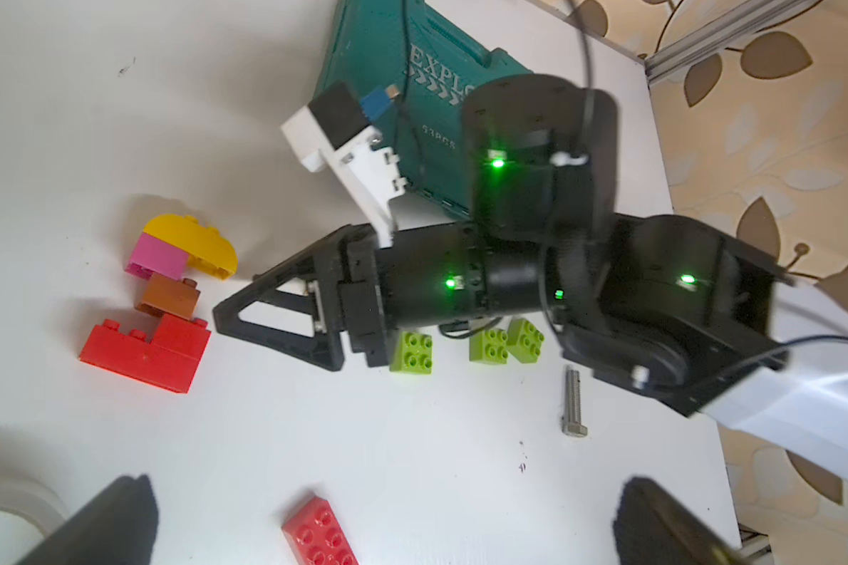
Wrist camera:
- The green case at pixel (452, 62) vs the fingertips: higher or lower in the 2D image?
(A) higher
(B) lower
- A
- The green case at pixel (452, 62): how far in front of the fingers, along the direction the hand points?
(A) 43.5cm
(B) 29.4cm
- A
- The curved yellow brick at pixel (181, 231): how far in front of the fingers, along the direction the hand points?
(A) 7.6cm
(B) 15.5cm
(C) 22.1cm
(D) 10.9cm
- C
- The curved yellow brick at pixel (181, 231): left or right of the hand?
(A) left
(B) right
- A
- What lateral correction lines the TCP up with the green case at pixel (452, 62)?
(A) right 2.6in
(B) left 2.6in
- A
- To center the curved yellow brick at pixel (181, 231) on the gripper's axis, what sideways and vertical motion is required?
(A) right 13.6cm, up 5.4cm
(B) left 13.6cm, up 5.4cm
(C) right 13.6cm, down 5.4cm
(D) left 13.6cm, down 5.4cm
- D
